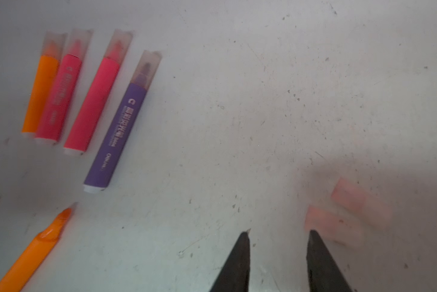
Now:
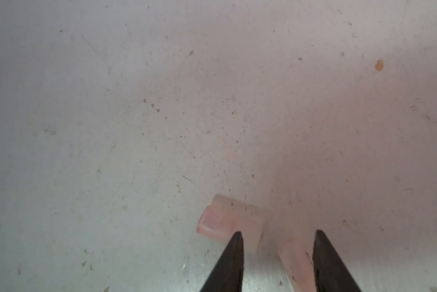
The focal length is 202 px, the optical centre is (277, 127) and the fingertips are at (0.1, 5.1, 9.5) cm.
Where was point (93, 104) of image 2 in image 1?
[251, 90]
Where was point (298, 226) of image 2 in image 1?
[425, 215]
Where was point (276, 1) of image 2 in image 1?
[403, 22]
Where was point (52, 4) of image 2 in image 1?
[230, 24]
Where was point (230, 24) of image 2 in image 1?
[360, 39]
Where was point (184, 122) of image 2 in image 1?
[319, 110]
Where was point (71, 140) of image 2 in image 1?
[233, 114]
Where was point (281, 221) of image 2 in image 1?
[406, 207]
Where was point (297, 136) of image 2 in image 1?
[424, 132]
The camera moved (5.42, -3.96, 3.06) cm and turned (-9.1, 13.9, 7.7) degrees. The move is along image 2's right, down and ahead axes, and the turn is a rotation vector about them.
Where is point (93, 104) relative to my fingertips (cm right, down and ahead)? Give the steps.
In image 1: (251, 90)
Lens distortion: small
Corrected for the turn = (251, 90) rotated by (9.1, -13.9, -7.7) degrees = (188, 60)
Shift in x = 188 − 93 = 95 px
Pixels from centre = 188 − 277 = -89 px
Depth = (focal length × move right − pixels from centre × move ahead) ÷ shift = (202 × 5.42 − (-89) × 3.06) ÷ 95 = (1094.84 − (-272.34)) ÷ 95 = 1367.18 ÷ 95 = 14.4 cm
Right of the camera = (x − centre x) × depth ÷ focal length = (93 − 277) × 14.4 ÷ 202 = -13.1 cm
Down from the camera = (y − centre y) × depth ÷ focal length = (104 − 127) × 14.4 ÷ 202 = -1.6 cm
From the fingertips = (right, down, depth) − fingertips = (-13.1, -1.6, 14.4) − (0.1, 5.1, 9.5) = (-13.2, -6.7, 4.9) cm
Between the fingers? no
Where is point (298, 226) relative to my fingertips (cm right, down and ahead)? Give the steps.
In image 1: (425, 215)
Lens distortion: small
Corrected for the turn = (425, 215) rotated by (9.1, -13.9, -7.7) degrees = (362, 157)
Shift in y = 157 − 226 = -69 px
Pixels from centre = 157 − 127 = 30 px
Depth = (focal length × move down − pixels from centre × move ahead) ÷ shift = (202 × (-3.96) − 30 × 3.06) ÷ (-69) = (-799.92 − 91.8) ÷ (-69) = -891.72 ÷ (-69) = 12.9 cm
Right of the camera ≈ 1.4 cm
Down from the camera ≈ 5.9 cm
From the fingertips = (right, down, depth) − fingertips = (1.4, 5.9, 12.9) − (0.1, 5.1, 9.5) = (1.3, 0.8, 3.4) cm
Between the fingers? no
